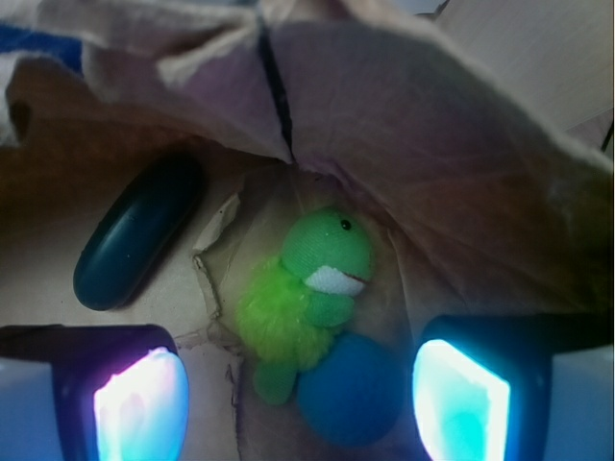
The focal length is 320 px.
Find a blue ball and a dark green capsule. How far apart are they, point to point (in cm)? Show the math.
Blue ball: at (354, 389), depth ≈ 10.9 cm
Dark green capsule: at (136, 231), depth ≈ 12.1 cm
Offset across the image ≈ 9.9 cm
Depth offset = 12.1 − 10.9 = 1.2 cm
Distance = √(offset across the image² + depth offset²) = √(9.9² + 1.2²) = 10.0 cm
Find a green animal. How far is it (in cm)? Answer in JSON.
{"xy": [306, 298], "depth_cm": 10.7}
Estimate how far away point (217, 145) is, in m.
0.144
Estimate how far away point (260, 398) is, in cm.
13.0
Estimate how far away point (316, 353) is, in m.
0.110
